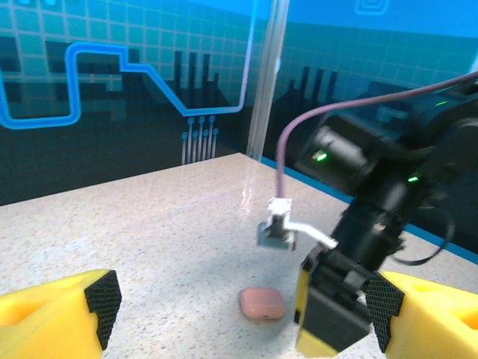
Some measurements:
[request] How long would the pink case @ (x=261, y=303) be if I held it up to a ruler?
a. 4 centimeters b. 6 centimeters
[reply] b
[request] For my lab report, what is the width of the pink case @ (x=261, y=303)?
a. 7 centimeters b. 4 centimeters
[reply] b
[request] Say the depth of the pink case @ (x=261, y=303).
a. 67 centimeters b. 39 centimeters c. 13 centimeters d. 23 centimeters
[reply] b
